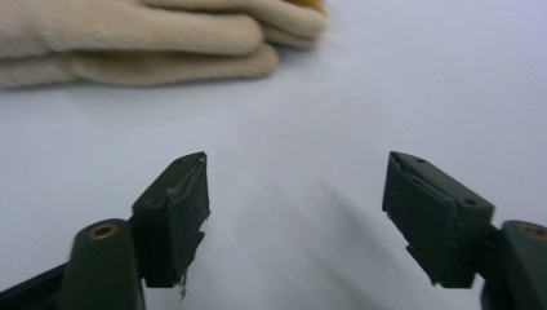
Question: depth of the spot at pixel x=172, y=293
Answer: 4.2 inches

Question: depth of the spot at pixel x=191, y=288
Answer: 4.2 inches

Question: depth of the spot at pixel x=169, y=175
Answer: 3.2 inches

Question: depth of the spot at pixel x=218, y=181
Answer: 5.1 inches

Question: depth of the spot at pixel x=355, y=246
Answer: 4.6 inches

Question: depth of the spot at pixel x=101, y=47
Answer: 5.5 inches

